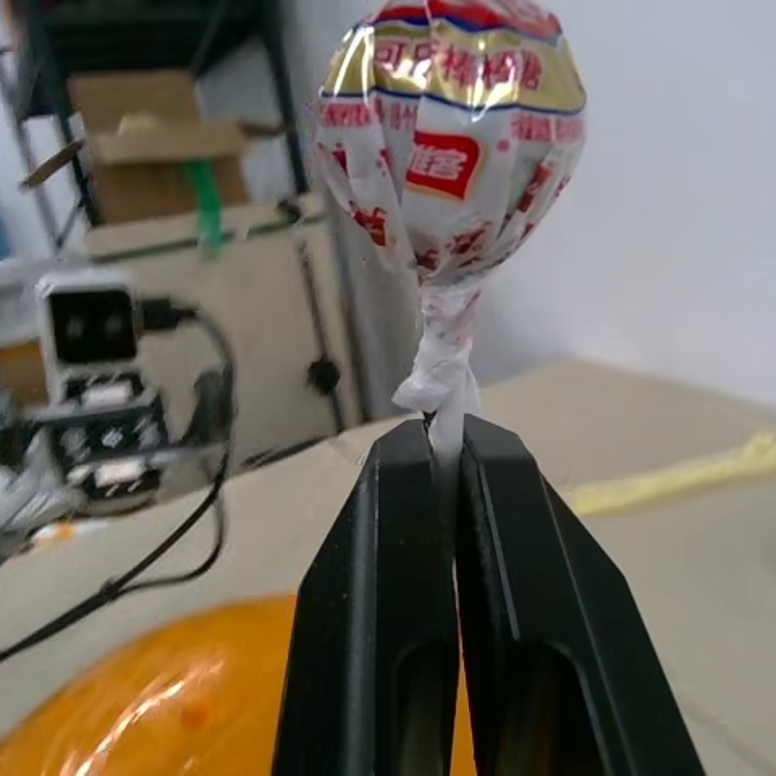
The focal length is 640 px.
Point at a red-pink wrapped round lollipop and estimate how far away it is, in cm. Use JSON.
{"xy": [455, 113], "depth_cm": 7.7}
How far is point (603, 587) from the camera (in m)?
0.063
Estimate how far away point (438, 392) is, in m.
0.088
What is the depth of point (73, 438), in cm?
31.1
